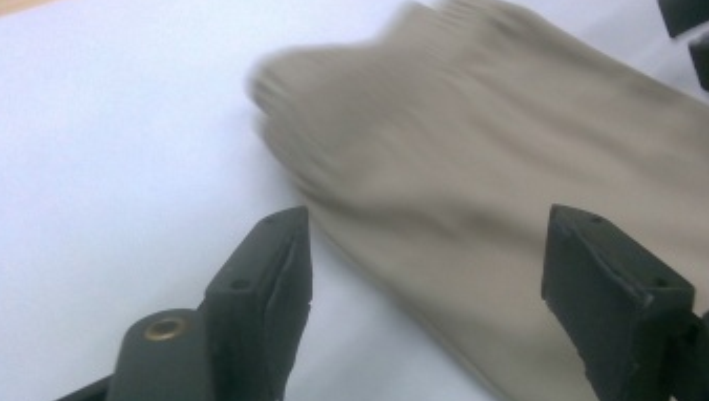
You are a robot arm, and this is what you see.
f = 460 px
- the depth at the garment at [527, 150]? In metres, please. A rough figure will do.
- about 0.18 m
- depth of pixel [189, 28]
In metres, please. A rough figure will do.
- about 0.24 m
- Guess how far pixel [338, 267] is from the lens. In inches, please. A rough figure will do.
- about 6 in
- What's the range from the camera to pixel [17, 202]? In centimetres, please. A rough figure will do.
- about 17 cm
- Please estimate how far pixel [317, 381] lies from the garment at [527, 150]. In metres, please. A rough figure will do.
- about 0.12 m
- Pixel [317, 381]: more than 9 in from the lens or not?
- no
